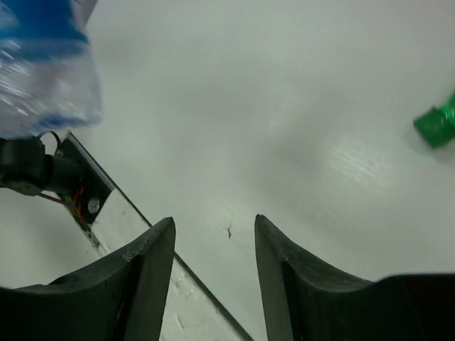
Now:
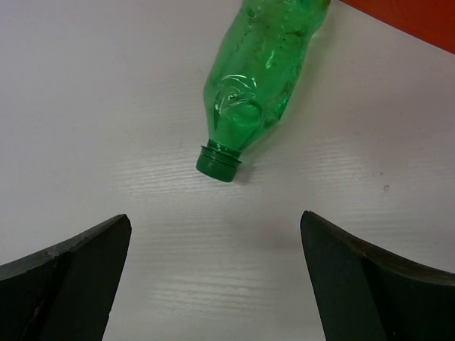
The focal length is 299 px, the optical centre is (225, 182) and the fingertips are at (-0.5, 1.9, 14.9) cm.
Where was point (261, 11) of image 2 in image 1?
out of view
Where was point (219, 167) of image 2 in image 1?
[436, 132]
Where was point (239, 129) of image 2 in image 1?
out of view
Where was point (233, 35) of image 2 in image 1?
out of view
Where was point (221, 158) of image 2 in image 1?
[445, 126]
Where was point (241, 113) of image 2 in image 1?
out of view
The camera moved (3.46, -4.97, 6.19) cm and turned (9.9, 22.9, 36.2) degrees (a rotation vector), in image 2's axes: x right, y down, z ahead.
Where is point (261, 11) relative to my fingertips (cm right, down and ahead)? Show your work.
In image 1: out of view, so can't triangulate
Estimated depth ≈ 20.3 cm
Right of the camera ≈ 2.5 cm
Down from the camera ≈ -11.8 cm
From the fingertips = (right, down, depth) − fingertips = (2.5, -11.8, 20.3) − (-0.5, 1.9, 14.9) = (3.0, -13.7, 5.4) cm
Is that point where the fingertips would close? no
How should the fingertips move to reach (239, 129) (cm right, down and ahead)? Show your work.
In image 1: out of view, so can't triangulate
Estimated depth ≈ 20.9 cm
Right of the camera = (x − centre x) × depth / focal length = (239 − 225) × 20.9 / 299 = 1.0 cm
Down from the camera = (y − centre y) × depth / focal length = (129 − 182) × 20.9 / 299 = -3.7 cm
From the fingertips = (right, down, depth) − fingertips = (1.0, -3.7, 20.9) − (-0.5, 1.9, 14.9) = (1.5, -5.6, 6.0) cm
Is that point where the fingertips would close? no
